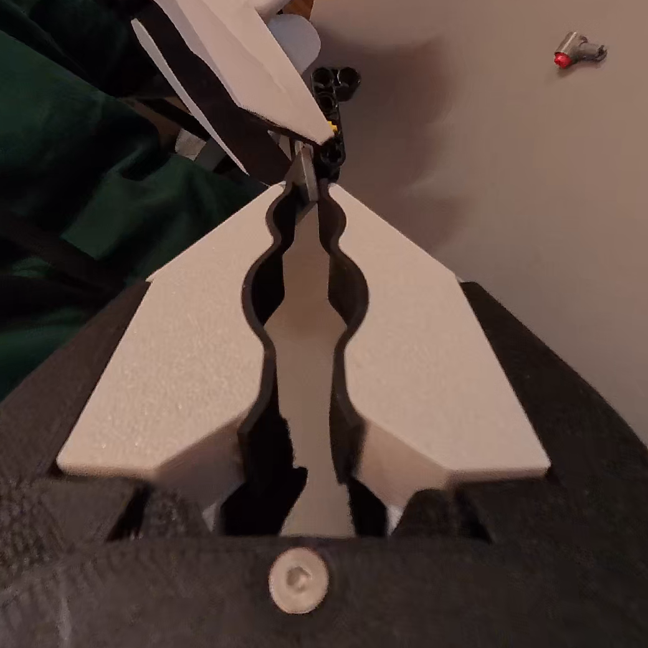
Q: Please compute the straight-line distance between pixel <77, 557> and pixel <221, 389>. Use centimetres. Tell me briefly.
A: Estimated: 2.7 centimetres.
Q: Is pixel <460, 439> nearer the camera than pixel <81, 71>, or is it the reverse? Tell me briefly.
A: Going with pixel <460, 439>.
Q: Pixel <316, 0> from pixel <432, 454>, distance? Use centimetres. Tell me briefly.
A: Looks like 41.5 centimetres.
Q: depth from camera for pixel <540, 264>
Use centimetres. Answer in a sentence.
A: Its depth is about 15.3 centimetres.
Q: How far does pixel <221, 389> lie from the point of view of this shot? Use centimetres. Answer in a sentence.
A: That's 7.6 centimetres.
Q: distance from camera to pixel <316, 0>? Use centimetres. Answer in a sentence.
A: That's 37.2 centimetres.
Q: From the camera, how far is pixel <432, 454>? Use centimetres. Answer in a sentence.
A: It's 7.0 centimetres away.
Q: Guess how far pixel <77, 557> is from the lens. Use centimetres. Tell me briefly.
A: Approximately 5.5 centimetres.
